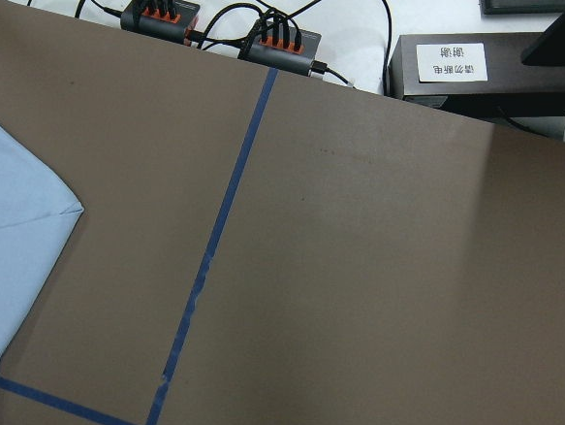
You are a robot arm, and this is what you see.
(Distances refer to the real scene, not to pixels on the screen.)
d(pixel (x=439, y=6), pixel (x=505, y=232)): 13.9 inches.
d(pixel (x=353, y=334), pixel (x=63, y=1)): 23.7 inches.
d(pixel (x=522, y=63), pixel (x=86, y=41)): 19.3 inches.
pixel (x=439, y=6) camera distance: 24.8 inches.
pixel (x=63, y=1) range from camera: 25.1 inches.
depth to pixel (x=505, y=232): 18.1 inches.
